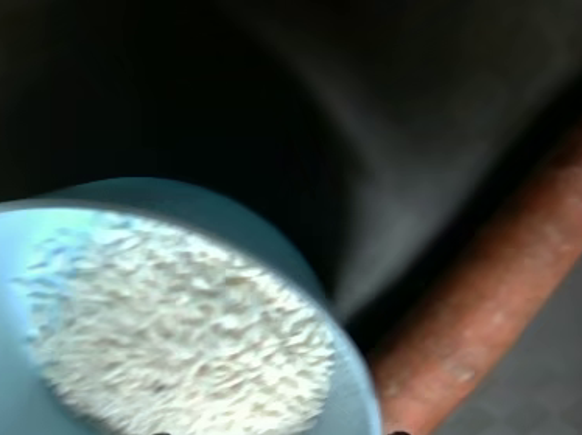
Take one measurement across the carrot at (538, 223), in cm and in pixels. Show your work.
Actual size ≈ 2.0 cm
Edge pixels: (510, 199), (578, 256)
Apparent size = √((578 - 510)² + (256 - 199)²) = 89 px
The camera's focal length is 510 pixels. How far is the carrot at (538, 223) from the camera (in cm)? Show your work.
Depth = focal length · actual size / apparent size = 510 · 2.0 / 89 = 11.5 cm
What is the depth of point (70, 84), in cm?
12.2
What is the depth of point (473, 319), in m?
0.123
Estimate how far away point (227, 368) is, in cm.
14.4
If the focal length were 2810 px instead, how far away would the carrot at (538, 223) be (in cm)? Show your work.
Depth = focal length · actual size / apparent size = 2810 · 2.0 / 89 = 63.1 cm
